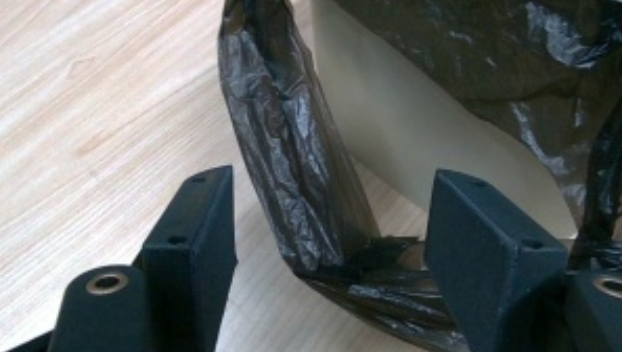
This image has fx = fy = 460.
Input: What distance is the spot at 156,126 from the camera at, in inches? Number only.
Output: 10.4
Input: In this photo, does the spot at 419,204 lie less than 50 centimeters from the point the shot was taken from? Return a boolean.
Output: true
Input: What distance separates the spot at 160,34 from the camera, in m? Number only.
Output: 0.302
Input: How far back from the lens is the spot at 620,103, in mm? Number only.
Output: 111
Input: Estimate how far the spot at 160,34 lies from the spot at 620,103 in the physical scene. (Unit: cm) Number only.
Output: 26.9
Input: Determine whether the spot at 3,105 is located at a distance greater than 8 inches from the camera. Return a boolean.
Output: true
